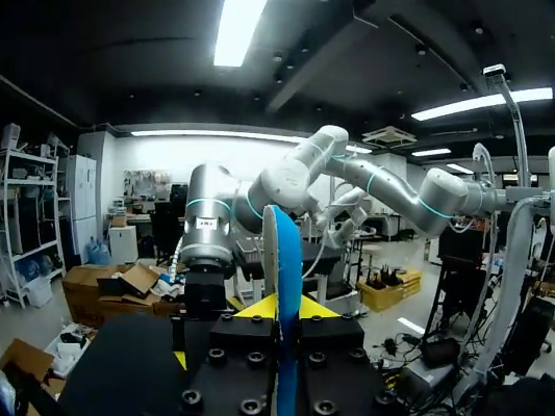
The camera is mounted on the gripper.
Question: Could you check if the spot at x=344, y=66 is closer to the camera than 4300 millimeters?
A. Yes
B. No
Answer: A. Yes

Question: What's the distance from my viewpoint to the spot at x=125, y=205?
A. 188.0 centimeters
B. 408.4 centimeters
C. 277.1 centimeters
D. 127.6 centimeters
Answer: B. 408.4 centimeters

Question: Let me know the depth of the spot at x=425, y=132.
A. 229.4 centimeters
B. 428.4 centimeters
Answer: B. 428.4 centimeters

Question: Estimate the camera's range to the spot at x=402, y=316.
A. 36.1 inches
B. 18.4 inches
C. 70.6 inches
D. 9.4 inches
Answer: C. 70.6 inches

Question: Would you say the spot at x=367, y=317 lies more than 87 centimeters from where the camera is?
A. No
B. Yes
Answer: B. Yes

